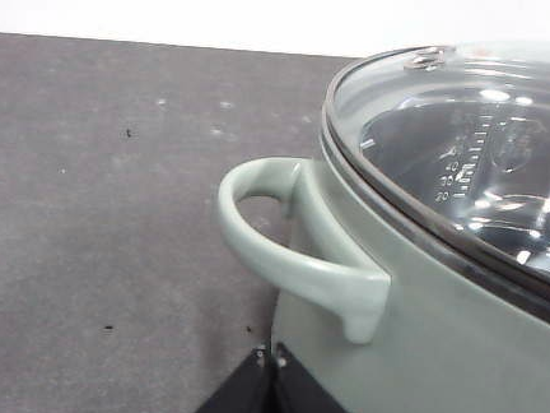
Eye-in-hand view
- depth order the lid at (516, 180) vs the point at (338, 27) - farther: point at (338, 27)
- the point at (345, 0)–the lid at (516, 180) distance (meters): 0.505
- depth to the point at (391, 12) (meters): 0.782
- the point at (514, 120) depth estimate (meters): 0.310
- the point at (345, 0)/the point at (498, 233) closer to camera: point at (498, 233)
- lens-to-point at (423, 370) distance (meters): 0.173
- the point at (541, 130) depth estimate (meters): 0.314
